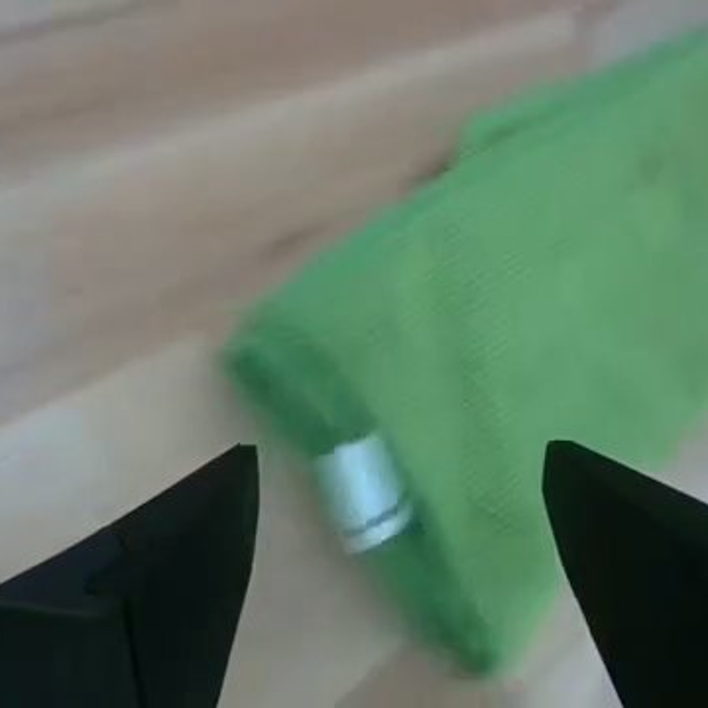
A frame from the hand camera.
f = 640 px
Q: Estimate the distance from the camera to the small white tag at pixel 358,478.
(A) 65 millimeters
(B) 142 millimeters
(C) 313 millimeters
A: (B)
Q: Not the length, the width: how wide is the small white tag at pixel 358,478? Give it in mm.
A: 18 millimeters
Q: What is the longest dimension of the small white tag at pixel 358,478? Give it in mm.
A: 25 millimeters
